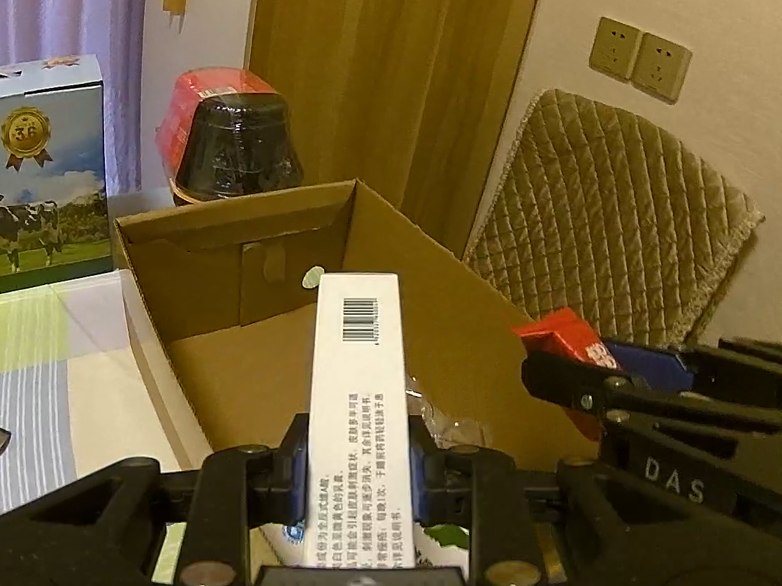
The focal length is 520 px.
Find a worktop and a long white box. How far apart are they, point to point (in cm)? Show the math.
Worktop: at (43, 338), depth ≈ 40.4 cm
Long white box: at (358, 387), depth ≈ 13.8 cm
Gap in the image plane ≈ 28.3 cm
Depth gap = 40.4 - 13.8 = 26.6 cm
Distance = √(gap in the image plane² + depth gap²) = √(28.3² + 26.6²) = 38.8 cm
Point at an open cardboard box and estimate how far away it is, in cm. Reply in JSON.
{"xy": [428, 268], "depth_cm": 39.7}
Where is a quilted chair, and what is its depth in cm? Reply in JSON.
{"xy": [616, 219], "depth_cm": 69.4}
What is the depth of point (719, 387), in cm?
16.5
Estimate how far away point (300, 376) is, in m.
0.434
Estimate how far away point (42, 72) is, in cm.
38.3
